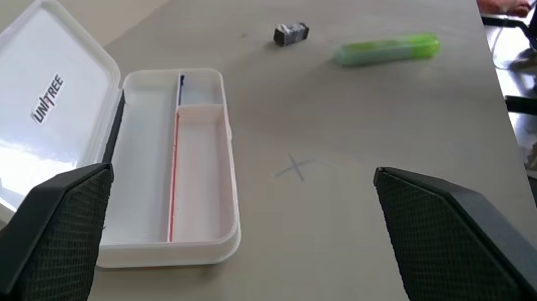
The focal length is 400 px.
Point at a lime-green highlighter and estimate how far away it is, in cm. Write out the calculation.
Location: (422, 46)
Opposite edges: (333, 57), (438, 44)
Apparent size = √((438 - 333)² + (57 - 44)²) = 106 px
True size ≈ 10.7 cm
Depth = focal length × true size / apparent size = 400 × 10.7 / 106 = 40.4 cm
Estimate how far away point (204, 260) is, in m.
0.200
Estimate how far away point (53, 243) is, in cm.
6.7
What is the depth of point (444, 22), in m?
0.463
